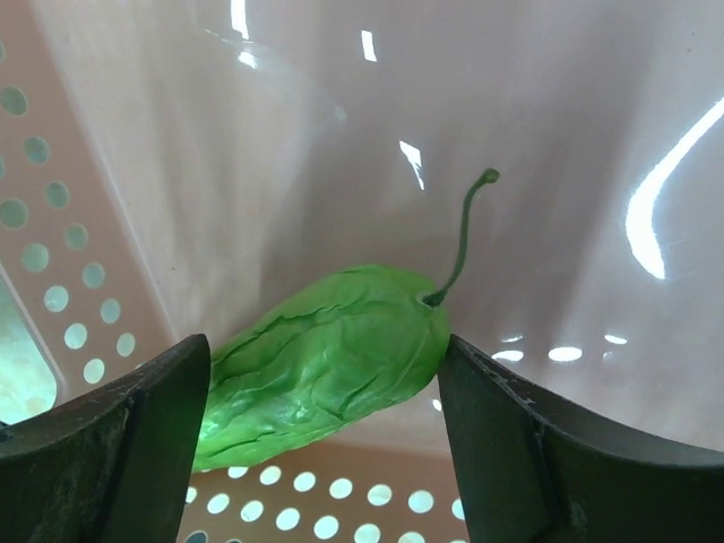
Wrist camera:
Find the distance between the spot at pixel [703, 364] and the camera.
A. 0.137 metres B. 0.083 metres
A
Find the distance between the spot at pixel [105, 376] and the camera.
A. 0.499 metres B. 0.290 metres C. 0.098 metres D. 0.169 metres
D
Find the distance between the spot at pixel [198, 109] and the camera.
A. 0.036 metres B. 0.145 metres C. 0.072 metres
B
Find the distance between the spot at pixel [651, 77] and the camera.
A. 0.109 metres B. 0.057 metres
A
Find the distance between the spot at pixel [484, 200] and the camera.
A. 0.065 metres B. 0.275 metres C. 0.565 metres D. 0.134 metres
D
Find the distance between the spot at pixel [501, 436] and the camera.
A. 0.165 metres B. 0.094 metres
B
